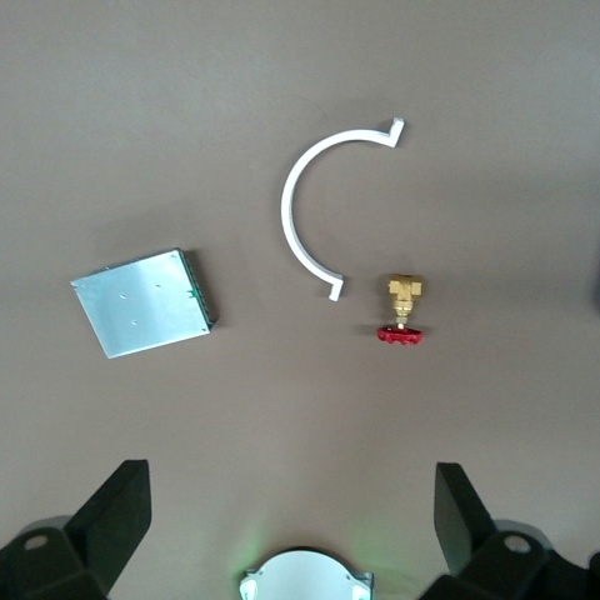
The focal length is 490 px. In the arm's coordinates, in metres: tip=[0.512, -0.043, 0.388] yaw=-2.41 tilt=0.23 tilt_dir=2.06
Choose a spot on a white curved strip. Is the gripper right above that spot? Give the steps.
White curved strip: at (381, 138)
Going straight down, the gripper lands at: (332, 252)
Offset right in the image ≈ 0.050 m
Offset up in the image ≈ 0.120 m
Image right, in the arm's axes = (cos(yaw), sin(yaw)) = (cos(-2.41), sin(-2.41)) = (-0.744, -0.668)
Image up, in the arm's axes = (-sin(yaw), cos(yaw)) = (0.668, -0.744)
Move = offset right × image right + offset up × image up = 0.050 × (-0.744, -0.668) + 0.120 × (0.668, -0.744) = (0.043, -0.123) m
Target = tip + move = (0.512, -0.043) + (0.043, -0.123) = (0.555, -0.166) m
Distance to move = √(0.043² + (-0.123)²) = 0.130 m
Lined up (within 0.02 m)? 0.130 ≥ 0.02, so no
